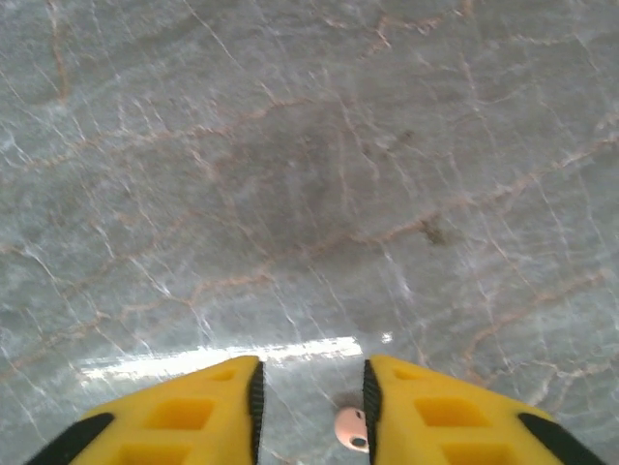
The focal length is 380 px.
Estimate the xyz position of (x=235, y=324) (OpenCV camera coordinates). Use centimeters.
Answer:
(-2.9, 3.6, 14.2)

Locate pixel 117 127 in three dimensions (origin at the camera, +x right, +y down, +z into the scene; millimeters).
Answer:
(-66, -35, 127)

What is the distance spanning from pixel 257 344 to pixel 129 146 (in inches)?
3.33

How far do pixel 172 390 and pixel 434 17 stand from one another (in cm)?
13.6

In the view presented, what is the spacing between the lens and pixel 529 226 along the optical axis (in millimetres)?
143

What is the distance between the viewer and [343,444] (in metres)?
0.14

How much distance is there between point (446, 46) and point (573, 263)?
9.6 cm

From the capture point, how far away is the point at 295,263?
0.14m

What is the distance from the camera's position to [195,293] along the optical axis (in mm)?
139

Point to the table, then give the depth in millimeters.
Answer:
[291,194], 135 millimeters

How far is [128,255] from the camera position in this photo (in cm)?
13.5

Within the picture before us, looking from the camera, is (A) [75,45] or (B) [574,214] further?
(B) [574,214]

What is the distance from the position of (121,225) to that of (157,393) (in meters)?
0.08

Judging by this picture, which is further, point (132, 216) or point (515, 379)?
point (515, 379)

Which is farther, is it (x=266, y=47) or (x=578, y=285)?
(x=578, y=285)

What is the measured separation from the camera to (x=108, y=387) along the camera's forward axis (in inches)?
5.62

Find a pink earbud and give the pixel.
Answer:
(350, 428)

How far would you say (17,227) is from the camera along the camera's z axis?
131 millimetres

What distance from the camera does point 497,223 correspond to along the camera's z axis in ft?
0.47
